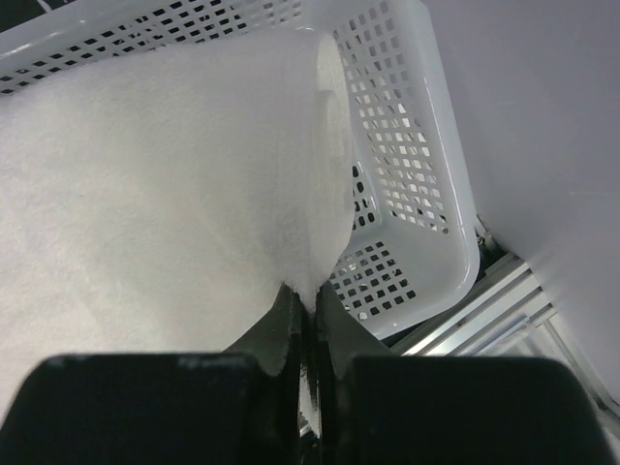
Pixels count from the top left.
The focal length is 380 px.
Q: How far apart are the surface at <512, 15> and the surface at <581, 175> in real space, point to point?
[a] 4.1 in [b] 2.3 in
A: a
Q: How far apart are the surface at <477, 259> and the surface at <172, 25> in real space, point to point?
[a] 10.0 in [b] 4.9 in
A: a
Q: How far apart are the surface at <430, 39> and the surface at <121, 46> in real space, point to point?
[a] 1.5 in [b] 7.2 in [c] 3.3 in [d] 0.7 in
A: b
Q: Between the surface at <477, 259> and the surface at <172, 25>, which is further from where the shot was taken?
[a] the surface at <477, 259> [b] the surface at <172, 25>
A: a
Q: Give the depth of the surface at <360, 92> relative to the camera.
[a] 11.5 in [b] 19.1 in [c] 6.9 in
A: a
